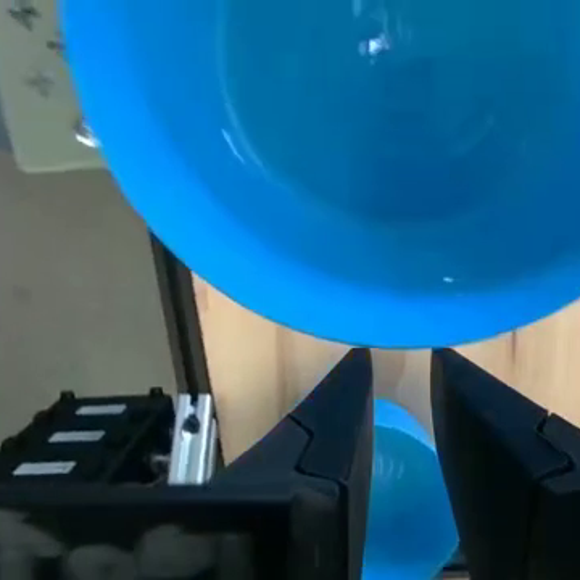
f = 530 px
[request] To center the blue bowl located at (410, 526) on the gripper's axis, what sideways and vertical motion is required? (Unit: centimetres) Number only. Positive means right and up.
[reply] (1.7, -18.7)
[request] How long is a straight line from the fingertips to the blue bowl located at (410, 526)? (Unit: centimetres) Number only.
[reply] 23.8
